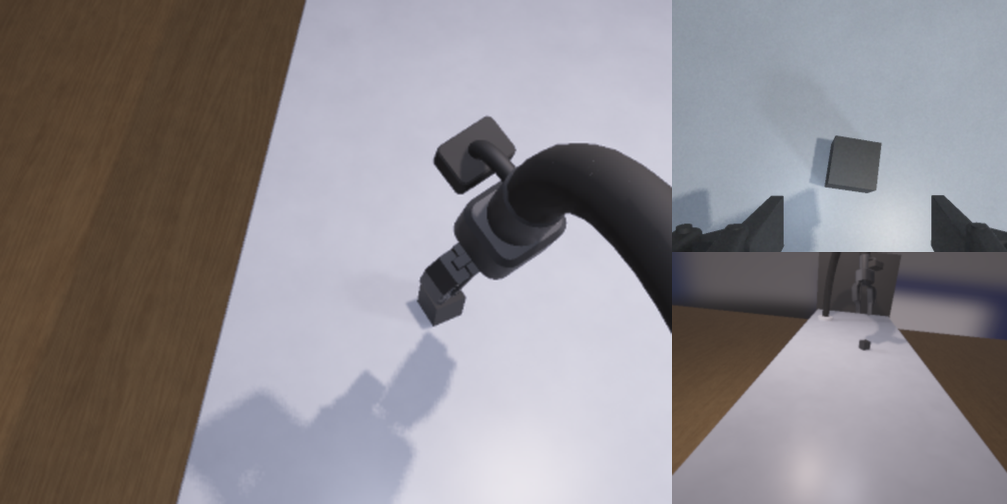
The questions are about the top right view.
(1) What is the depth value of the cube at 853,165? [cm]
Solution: Maybe 26.0 cm.
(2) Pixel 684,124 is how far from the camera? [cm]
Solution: Its depth is about 28.7 cm.
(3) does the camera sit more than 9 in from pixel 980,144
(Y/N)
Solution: Y.
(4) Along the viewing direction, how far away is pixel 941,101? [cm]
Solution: The camera is 31.6 cm from pixel 941,101.
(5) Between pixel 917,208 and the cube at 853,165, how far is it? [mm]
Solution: Estimated: 72 mm.
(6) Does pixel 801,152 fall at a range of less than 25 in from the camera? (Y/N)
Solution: Y.
